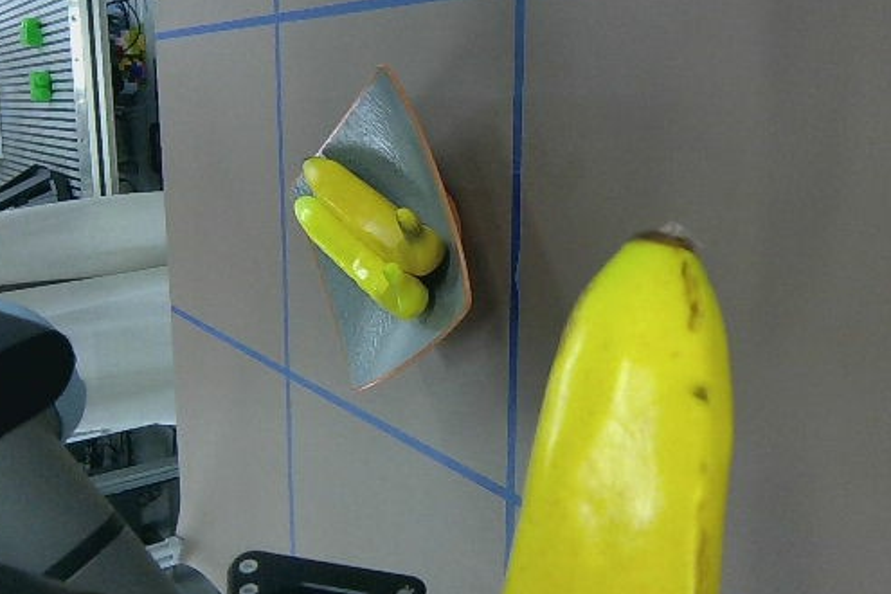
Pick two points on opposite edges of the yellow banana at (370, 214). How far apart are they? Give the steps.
Actual span ≈ 3.7 cm
Edge pixels: (356, 233), (384, 198)
Span in pixels = √((384 - 356)² + (233 - 198)²) = 45 px
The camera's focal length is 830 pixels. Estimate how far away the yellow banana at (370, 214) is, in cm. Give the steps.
Depth = focal length · actual span / span in pixels = 830 · 3.7 / 45 = 68.2 cm
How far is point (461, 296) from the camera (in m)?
0.600
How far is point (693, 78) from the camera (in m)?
0.496
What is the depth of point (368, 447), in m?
0.844
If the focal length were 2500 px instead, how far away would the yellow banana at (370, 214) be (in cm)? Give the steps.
Depth = focal length · actual span / span in pixels = 2500 · 3.7 / 45 = 205.6 cm
